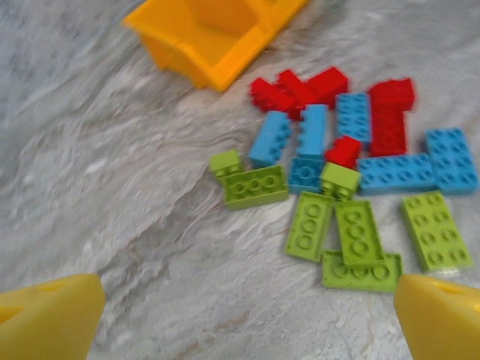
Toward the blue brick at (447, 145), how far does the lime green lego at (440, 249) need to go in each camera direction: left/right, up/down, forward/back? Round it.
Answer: right: 3 centimeters, up: 9 centimeters, forward: 4 centimeters
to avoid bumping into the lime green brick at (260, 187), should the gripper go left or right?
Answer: left
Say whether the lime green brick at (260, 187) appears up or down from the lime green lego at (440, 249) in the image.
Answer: up
